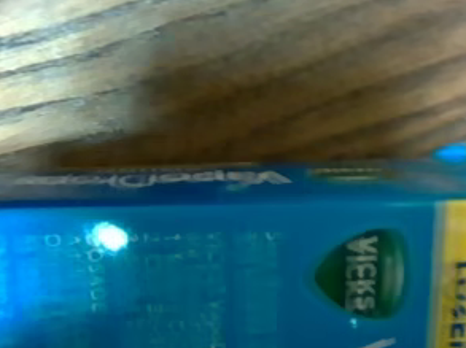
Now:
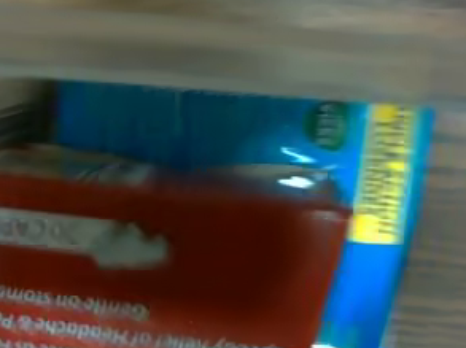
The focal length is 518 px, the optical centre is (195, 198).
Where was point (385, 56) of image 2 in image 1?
out of view
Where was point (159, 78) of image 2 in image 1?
out of view
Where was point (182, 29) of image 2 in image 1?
out of view
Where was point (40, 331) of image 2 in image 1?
out of view
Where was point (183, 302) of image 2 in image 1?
out of view
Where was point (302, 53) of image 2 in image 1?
out of view
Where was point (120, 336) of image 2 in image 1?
out of view
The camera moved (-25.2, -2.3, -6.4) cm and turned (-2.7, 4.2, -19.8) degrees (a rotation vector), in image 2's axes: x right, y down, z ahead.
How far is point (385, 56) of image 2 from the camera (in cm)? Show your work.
Match in image 1: out of view, so can't triangulate
Estimated depth: about 13.9 cm
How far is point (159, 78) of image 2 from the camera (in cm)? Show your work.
Match in image 1: out of view, so can't triangulate
Estimated depth: about 14.2 cm
